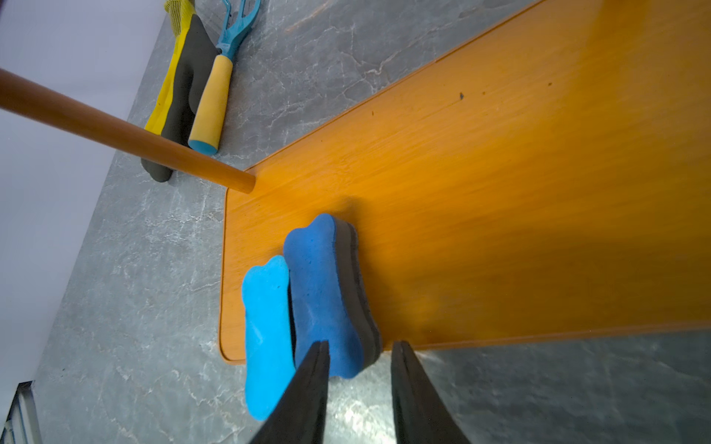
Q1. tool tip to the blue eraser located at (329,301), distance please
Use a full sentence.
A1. Distance from the claw tips to the blue eraser located at (329,301) is estimated at 0.03 m.

